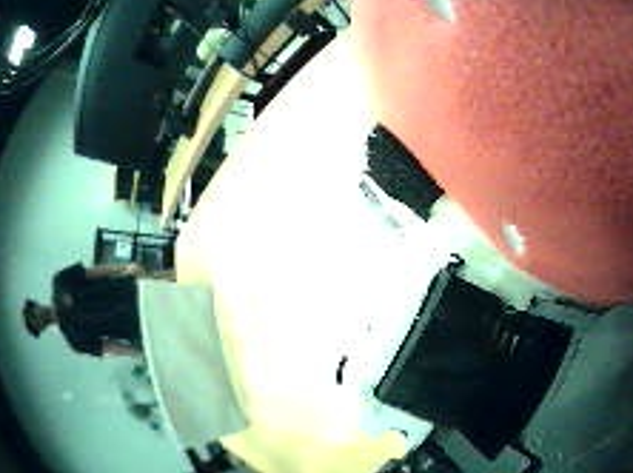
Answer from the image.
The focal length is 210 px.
the spot at pixel (192, 351) z-depth: 374 mm
depth to the spot at pixel (326, 243): 237 mm
closer to viewer the spot at pixel (292, 84) vs the spot at pixel (335, 246): the spot at pixel (335, 246)
range to the spot at pixel (323, 178): 248 mm
estimated depth of the spot at pixel (263, 249): 327 mm
the spot at pixel (206, 326) distance from viewpoint: 420 mm
distance between the spot at pixel (206, 326) and the spot at pixel (192, 351): 63 mm
